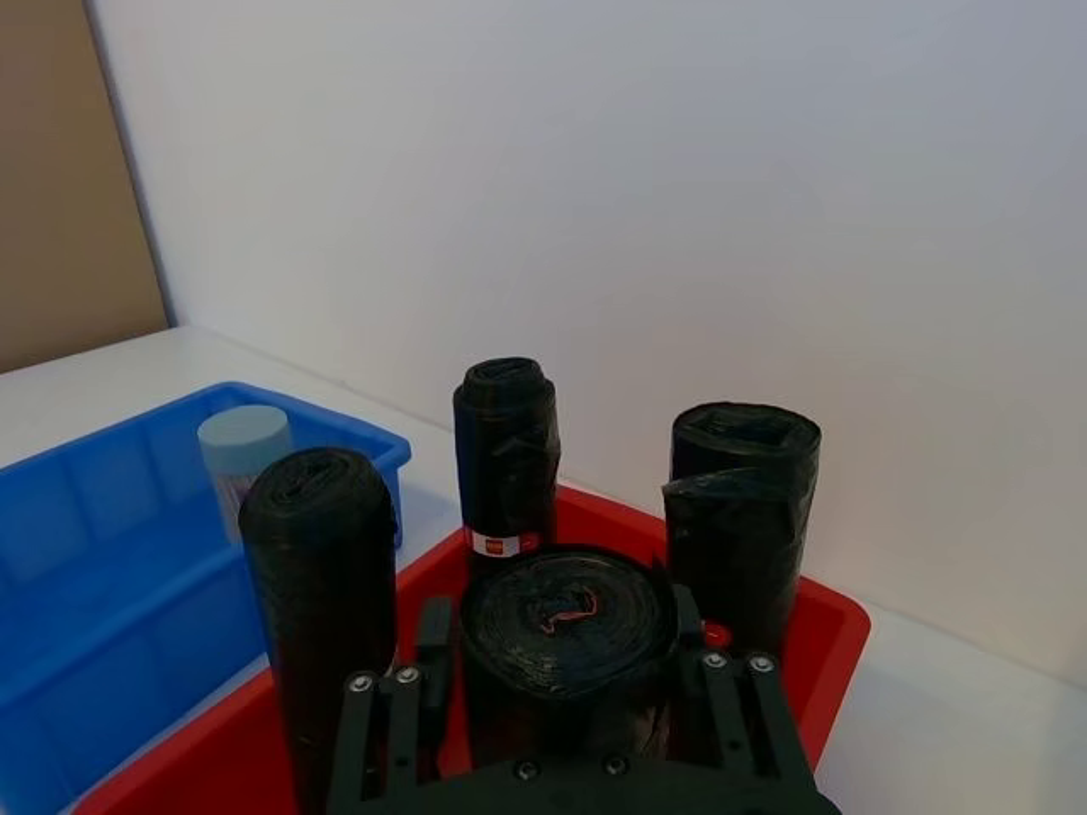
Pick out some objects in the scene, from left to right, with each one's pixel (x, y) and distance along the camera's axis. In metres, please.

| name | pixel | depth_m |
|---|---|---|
| blue plastic bin | [126, 600] | 0.377 |
| red plastic bin | [233, 758] | 0.235 |

